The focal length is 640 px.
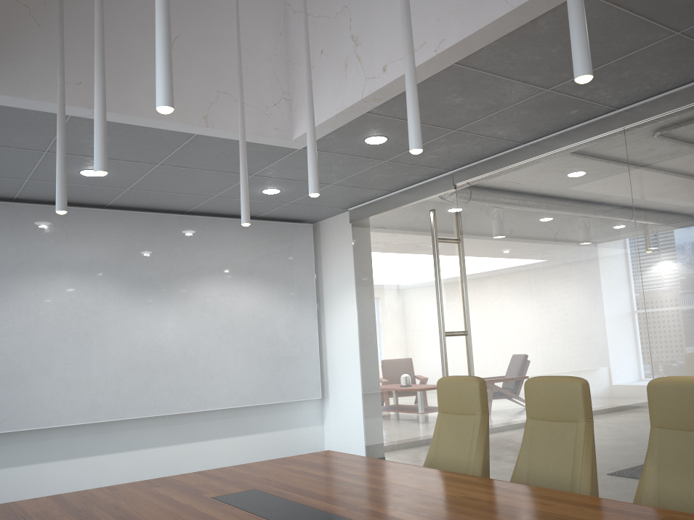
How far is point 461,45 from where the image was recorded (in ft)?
13.4

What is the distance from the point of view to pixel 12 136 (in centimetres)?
521

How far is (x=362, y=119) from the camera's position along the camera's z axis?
5319 millimetres

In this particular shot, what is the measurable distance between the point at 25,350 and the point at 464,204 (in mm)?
4999

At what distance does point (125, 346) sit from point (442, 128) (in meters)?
4.48

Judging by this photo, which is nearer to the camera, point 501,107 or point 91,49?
point 91,49

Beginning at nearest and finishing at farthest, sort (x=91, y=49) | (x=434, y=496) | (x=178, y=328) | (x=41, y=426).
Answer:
(x=434, y=496) → (x=91, y=49) → (x=41, y=426) → (x=178, y=328)

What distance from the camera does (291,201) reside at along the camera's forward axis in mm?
8063

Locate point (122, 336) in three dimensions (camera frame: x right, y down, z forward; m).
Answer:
(-2.63, 0.90, 7.52)

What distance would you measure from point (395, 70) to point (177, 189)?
11.5 feet

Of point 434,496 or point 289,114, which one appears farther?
point 289,114

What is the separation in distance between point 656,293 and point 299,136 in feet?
10.5

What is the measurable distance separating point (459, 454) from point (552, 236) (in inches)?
100.0

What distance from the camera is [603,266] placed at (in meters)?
5.57

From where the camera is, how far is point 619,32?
4061 mm

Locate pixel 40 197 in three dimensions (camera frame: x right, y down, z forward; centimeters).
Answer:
(-342, -69, 716)

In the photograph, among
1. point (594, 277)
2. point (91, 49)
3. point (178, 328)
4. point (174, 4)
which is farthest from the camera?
point (178, 328)

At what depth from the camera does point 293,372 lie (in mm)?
8751

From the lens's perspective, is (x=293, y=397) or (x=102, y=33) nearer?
(x=102, y=33)

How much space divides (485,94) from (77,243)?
4.94 metres

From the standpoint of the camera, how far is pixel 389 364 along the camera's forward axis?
7.92 m

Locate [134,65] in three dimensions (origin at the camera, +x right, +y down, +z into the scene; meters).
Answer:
(-1.64, -1.50, 4.96)

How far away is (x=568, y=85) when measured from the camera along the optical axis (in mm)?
4864
